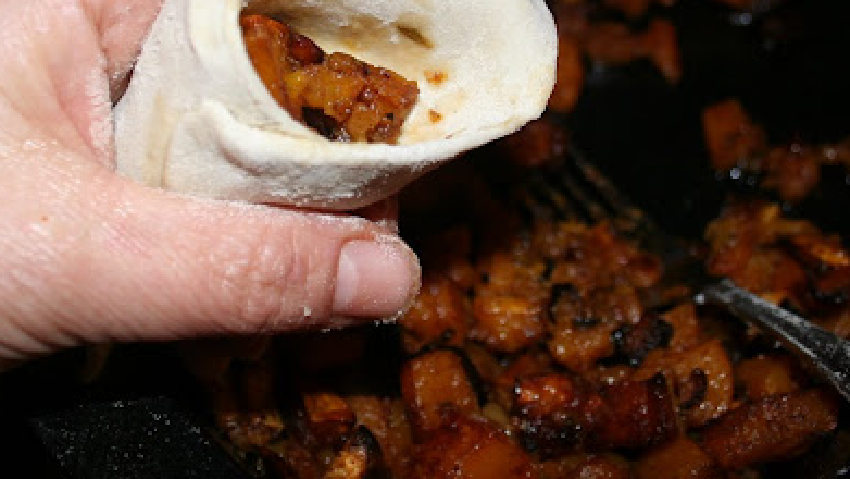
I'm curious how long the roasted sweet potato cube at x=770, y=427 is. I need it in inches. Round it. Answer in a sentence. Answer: The physical length of the roasted sweet potato cube at x=770, y=427 comes to roughly 1 inch.
